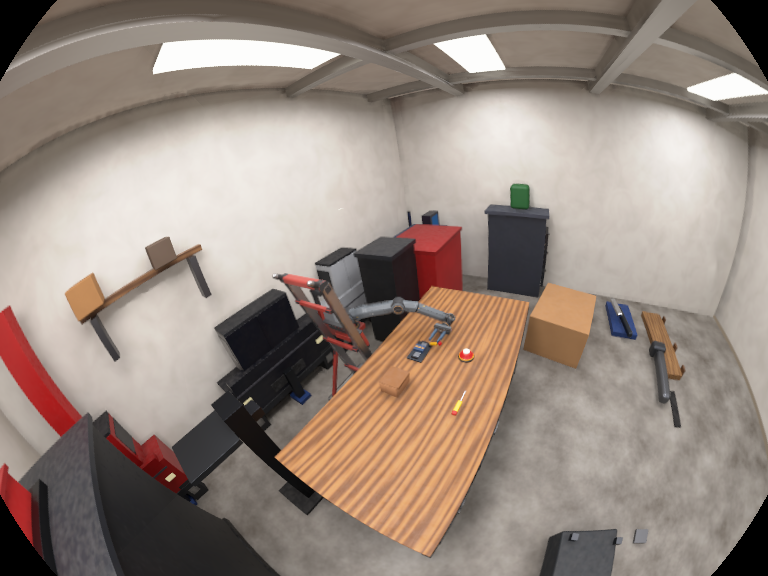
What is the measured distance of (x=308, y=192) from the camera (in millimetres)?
2740

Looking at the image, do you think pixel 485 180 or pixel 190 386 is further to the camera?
pixel 485 180

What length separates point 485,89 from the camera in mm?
2809

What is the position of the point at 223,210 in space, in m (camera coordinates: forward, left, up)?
(1.963, 1.424, 0.688)

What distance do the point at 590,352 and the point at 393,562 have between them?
295.4cm

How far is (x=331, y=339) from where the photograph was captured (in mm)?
2102

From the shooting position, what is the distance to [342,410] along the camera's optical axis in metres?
1.497

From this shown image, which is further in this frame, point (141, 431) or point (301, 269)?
point (301, 269)

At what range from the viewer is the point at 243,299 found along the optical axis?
2.285 m

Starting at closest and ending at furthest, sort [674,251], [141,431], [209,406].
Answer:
[141,431]
[209,406]
[674,251]

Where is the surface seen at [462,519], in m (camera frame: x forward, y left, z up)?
(1.333, -0.574, -1.692)

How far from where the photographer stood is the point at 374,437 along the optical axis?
51.17 inches

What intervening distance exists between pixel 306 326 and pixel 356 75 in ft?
9.310

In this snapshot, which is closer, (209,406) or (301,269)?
(209,406)

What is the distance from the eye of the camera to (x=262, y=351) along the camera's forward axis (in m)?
2.272

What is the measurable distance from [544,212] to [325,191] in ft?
9.565

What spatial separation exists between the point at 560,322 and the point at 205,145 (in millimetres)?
3780

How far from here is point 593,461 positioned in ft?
4.466

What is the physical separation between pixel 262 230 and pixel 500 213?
9.818ft

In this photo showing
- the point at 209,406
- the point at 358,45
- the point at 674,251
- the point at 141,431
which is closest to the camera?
the point at 358,45

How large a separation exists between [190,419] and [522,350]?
3.647 m

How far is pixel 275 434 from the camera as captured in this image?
2243 mm

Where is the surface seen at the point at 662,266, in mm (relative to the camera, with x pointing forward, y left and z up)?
(2369, -4242, 327)
